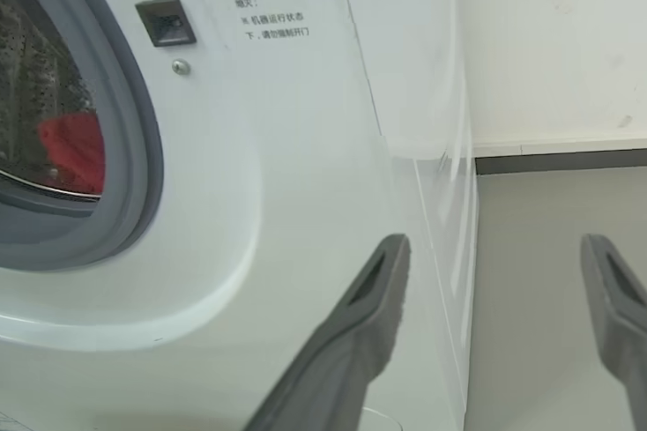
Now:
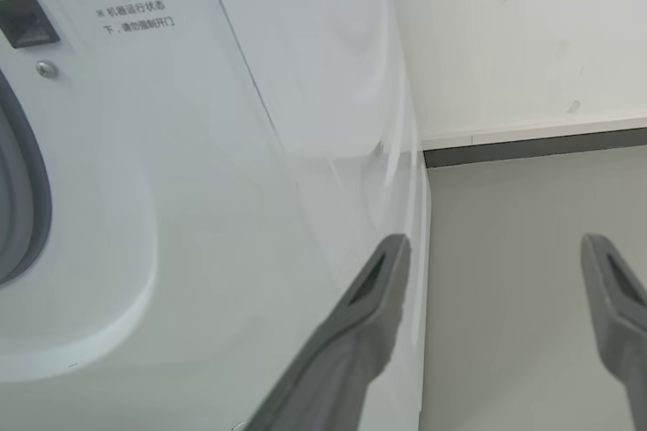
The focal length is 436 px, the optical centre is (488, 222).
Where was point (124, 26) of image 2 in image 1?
[264, 33]
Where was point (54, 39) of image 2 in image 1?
[192, 40]
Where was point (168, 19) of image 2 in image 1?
[305, 29]
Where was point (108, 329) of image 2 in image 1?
[196, 307]
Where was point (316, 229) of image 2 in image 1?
[403, 227]
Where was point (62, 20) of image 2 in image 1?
[201, 24]
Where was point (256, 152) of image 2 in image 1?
[362, 152]
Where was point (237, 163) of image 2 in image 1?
[343, 161]
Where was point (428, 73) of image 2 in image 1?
[485, 83]
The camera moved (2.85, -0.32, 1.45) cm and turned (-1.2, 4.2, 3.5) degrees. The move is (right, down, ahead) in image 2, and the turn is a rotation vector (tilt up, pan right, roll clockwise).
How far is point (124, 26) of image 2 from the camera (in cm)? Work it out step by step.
Match in image 1: (264, 33)
Lens distortion: too large to triangulate
Depth by eye: about 17.6 cm
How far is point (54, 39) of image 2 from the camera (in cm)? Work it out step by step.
Match in image 1: (192, 40)
Lens distortion: too large to triangulate
Depth by eye: about 19.4 cm
